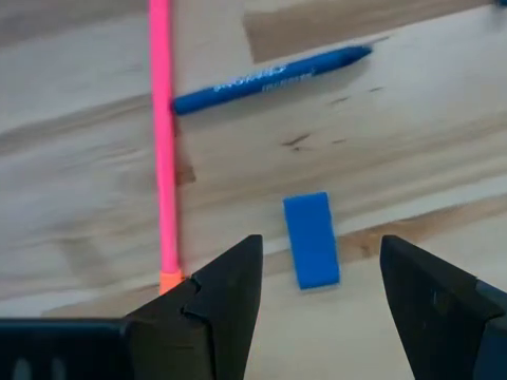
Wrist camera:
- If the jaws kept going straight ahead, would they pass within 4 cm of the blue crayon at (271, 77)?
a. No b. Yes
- a.
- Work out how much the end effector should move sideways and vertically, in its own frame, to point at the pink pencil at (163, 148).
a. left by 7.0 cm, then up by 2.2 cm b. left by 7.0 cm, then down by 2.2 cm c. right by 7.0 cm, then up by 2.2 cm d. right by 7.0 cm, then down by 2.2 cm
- a.
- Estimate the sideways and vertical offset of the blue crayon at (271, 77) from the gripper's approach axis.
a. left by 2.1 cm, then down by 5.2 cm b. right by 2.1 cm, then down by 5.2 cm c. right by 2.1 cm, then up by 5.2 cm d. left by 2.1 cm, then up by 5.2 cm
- d.
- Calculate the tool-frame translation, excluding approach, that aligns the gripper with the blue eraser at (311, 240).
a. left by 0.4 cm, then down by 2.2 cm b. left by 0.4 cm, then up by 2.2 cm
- a.
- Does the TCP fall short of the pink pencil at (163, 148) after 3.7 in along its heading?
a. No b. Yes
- a.
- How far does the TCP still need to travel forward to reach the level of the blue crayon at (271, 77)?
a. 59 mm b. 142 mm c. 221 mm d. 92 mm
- a.
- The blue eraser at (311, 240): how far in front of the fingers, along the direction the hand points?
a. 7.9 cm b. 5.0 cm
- b.
